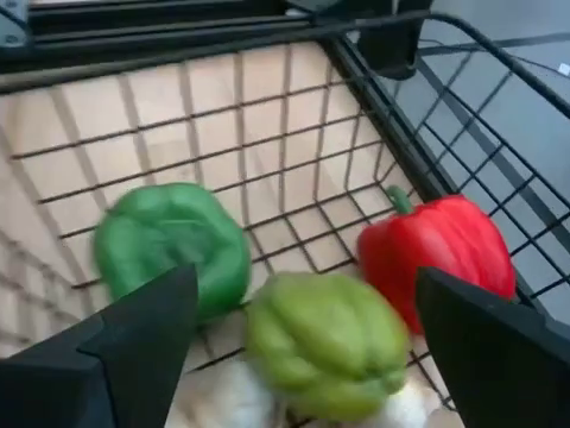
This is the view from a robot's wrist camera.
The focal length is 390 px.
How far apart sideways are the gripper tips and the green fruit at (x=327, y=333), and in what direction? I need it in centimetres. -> 1.1 centimetres right
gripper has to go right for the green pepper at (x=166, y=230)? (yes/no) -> no
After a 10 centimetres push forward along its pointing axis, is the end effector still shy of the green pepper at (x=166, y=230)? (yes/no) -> no
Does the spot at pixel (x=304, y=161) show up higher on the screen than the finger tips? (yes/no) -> yes
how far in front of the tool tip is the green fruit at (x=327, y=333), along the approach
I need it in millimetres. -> 33 millimetres
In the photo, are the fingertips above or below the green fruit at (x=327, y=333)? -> above
